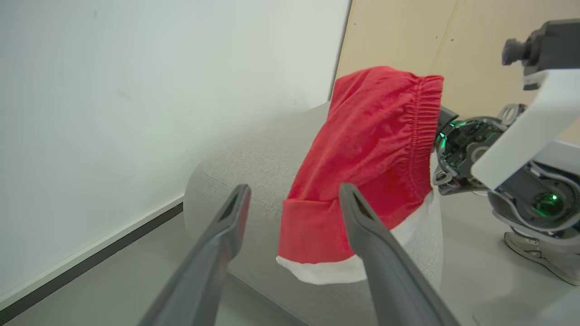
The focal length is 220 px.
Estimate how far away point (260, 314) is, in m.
0.548
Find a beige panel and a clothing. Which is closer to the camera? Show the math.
Beige panel: at (407, 36), depth ≈ 123.3 cm
Clothing: at (372, 149), depth ≈ 18.6 cm
Depths: 18.6 < 123.3
Closer to the camera: clothing
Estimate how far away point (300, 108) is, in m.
1.343
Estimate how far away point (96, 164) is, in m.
0.516
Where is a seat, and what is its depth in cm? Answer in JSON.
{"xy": [253, 163], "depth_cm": 49.9}
